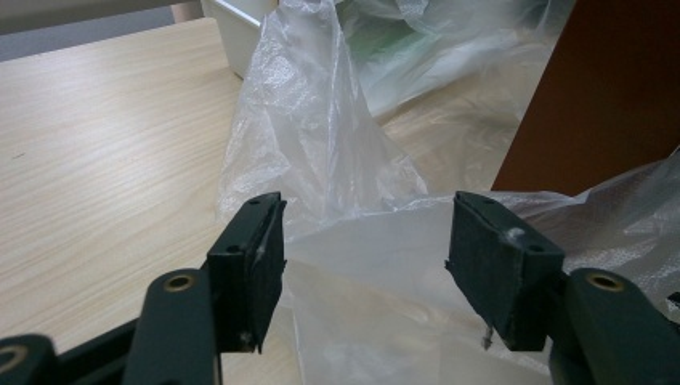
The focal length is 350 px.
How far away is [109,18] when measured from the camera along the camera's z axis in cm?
140.1

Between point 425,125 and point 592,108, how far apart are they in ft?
0.649

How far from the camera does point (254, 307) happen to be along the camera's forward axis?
74 mm

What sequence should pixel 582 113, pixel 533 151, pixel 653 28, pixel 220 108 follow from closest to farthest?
pixel 653 28
pixel 582 113
pixel 533 151
pixel 220 108

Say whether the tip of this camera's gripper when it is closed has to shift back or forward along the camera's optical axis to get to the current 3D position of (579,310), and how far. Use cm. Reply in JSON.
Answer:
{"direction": "back", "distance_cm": 5.3}

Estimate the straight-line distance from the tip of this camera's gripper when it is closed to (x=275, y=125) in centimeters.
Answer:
7.0

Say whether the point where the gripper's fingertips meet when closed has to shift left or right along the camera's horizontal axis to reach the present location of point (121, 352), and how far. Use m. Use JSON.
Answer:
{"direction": "left", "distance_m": 0.051}

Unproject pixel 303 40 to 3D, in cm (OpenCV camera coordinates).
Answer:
(-1.8, -7.5, 17.2)

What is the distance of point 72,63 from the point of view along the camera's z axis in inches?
15.43

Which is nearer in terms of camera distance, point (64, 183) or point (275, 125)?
point (275, 125)

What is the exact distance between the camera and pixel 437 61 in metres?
0.298

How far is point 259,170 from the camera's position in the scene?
0.151 meters

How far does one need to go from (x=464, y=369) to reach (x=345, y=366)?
0.061 meters

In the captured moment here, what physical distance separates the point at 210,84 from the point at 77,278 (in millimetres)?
237

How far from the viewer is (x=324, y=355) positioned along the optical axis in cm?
17.9

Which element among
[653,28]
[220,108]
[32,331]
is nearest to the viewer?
[653,28]

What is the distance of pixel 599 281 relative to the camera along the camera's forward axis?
67 millimetres

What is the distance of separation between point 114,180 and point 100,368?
24.1cm

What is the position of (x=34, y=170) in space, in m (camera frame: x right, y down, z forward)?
(-0.236, -0.017, 0.266)

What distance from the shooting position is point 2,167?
266 mm

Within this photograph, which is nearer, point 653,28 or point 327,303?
point 653,28

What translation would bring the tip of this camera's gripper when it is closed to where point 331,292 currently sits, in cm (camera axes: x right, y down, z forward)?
(-1.5, 5.1, 9.0)

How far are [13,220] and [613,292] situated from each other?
317 mm

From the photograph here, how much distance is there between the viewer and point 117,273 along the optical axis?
0.681ft

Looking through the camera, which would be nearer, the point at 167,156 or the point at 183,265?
the point at 183,265

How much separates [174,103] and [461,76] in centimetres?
27.5

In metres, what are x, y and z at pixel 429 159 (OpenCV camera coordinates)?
(0.074, -0.028, 0.290)
